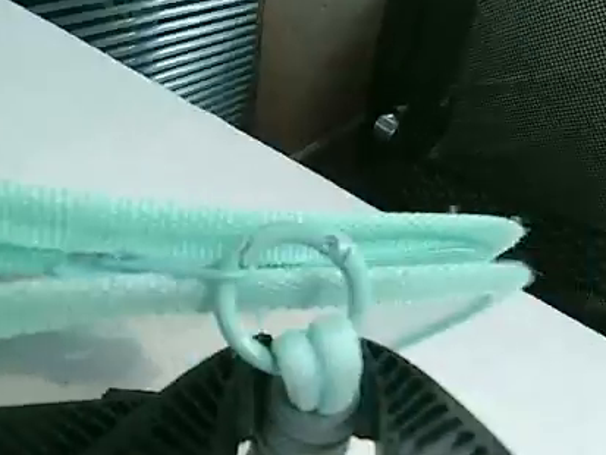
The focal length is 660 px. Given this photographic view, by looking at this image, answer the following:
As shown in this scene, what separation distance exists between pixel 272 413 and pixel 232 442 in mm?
13

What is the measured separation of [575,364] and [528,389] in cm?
4.9

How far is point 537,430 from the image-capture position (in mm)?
365

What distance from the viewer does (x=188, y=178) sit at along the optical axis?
47.7cm

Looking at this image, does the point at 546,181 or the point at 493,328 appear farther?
the point at 546,181

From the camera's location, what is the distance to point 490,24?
0.725 meters

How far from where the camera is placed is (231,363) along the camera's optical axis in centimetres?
12.2

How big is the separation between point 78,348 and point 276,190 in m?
0.200

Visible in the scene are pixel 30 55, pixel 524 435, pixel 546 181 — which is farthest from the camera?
pixel 546 181

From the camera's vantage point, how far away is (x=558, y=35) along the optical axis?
0.685 meters

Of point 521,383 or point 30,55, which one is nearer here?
point 521,383

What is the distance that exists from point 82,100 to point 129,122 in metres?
0.042

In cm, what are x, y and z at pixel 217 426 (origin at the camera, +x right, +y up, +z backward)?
(-1.3, -3.2, -10.5)

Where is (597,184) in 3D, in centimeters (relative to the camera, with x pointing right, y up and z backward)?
(33.4, 4.9, -73.4)

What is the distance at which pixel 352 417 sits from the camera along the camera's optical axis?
4.78 inches

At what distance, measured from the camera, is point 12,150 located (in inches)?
17.93

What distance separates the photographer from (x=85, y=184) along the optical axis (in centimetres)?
44.6

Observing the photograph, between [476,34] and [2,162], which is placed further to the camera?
[476,34]

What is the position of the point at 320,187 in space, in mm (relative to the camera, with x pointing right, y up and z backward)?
(14, 31, -505)

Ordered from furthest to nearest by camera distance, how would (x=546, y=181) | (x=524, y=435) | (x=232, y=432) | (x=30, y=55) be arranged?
(x=546, y=181) → (x=30, y=55) → (x=524, y=435) → (x=232, y=432)

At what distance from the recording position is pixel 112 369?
33.3cm

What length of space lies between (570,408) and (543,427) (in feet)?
0.091

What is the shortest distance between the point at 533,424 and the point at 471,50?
1.644 ft
